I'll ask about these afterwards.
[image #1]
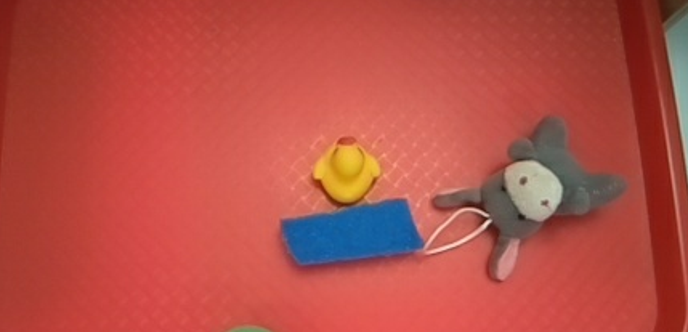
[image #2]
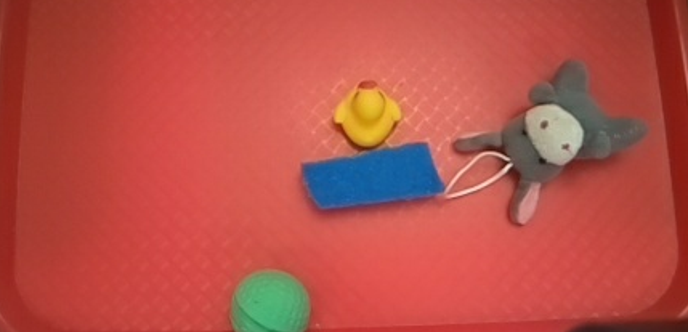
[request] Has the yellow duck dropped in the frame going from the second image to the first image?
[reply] yes
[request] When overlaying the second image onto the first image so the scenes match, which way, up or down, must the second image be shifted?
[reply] down
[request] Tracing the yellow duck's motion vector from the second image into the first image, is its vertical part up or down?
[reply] down
